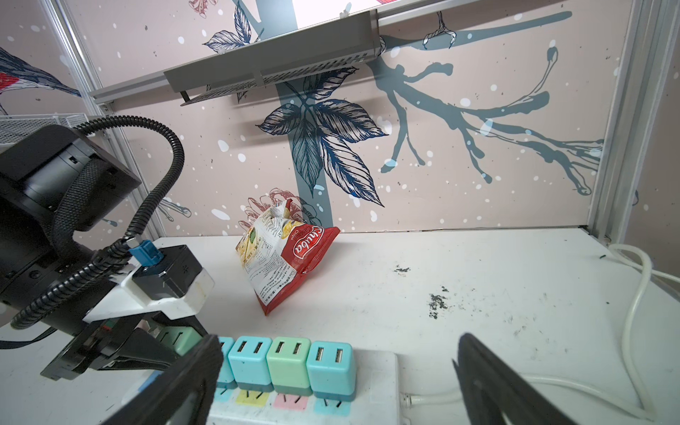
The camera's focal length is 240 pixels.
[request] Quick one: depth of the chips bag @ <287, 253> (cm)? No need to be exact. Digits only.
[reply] 44
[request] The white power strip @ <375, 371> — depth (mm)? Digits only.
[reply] 244
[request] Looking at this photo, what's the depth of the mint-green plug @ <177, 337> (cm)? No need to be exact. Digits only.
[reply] 25
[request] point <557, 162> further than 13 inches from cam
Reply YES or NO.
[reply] YES
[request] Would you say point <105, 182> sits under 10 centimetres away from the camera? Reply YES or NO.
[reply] NO
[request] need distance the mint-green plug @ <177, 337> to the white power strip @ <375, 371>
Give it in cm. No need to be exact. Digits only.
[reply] 21
